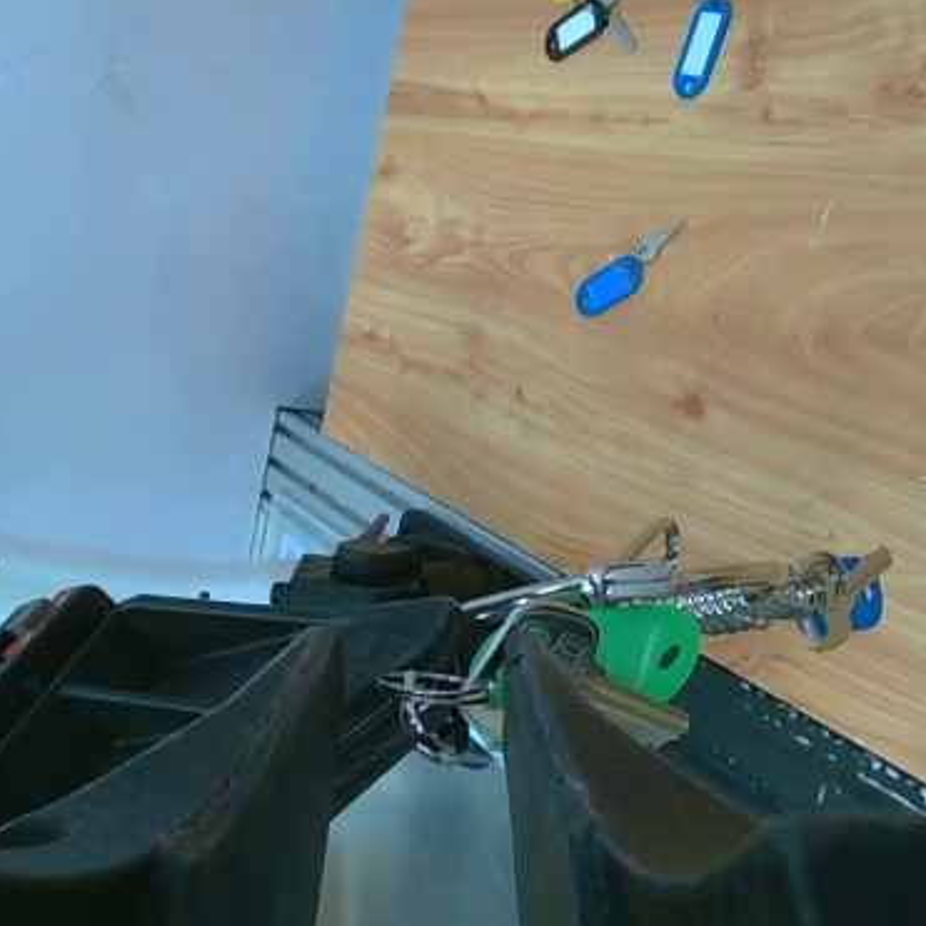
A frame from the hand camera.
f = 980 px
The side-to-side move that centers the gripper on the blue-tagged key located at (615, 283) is 90 millimetres right.
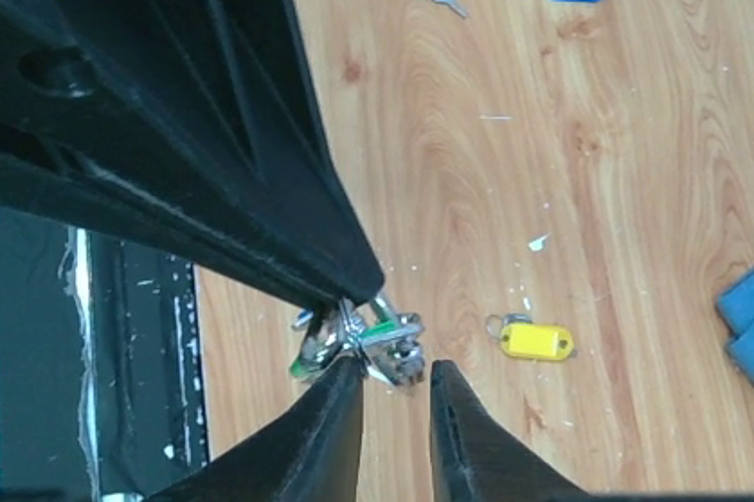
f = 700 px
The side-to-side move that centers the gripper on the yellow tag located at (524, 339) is 71 millimetres right.
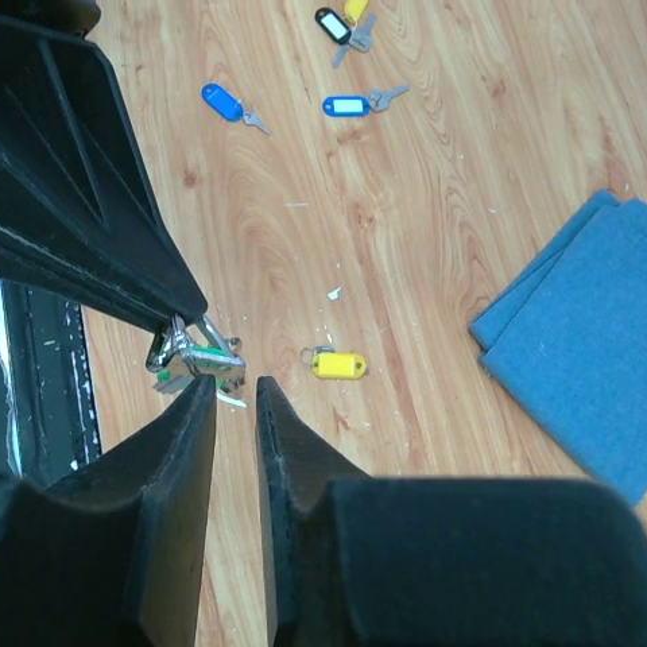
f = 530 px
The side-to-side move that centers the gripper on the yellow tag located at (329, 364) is 70 millimetres right.
